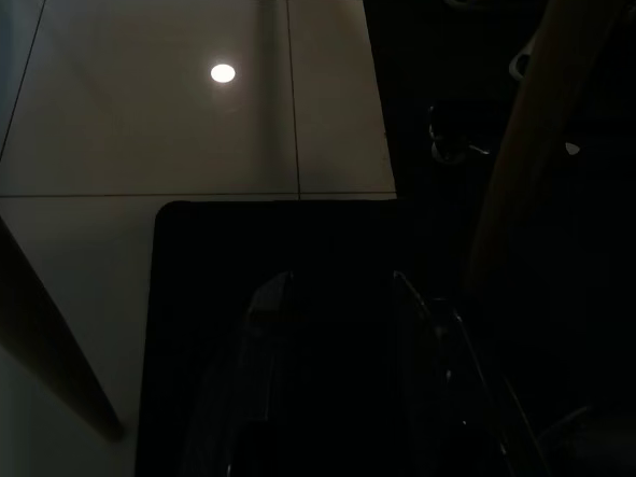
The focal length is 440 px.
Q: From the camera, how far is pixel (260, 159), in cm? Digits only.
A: 85.6
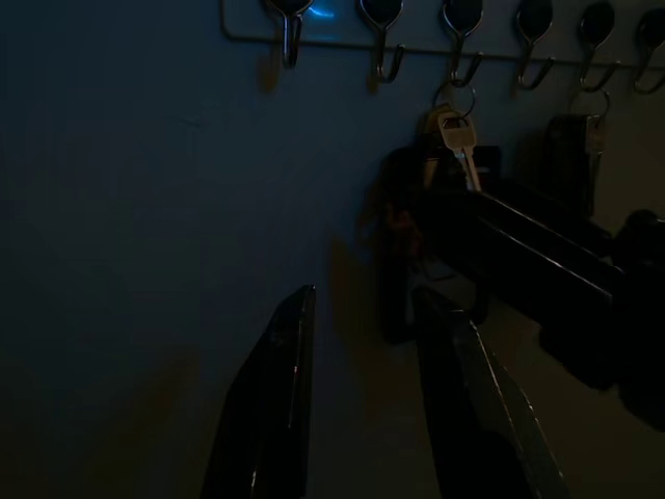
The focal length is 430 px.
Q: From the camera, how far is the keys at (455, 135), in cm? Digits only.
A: 19.3
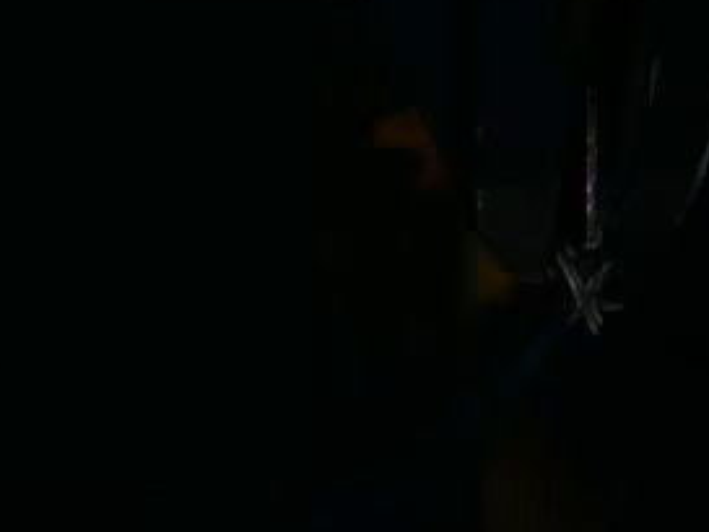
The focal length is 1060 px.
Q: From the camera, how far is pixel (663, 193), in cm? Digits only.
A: 8.4
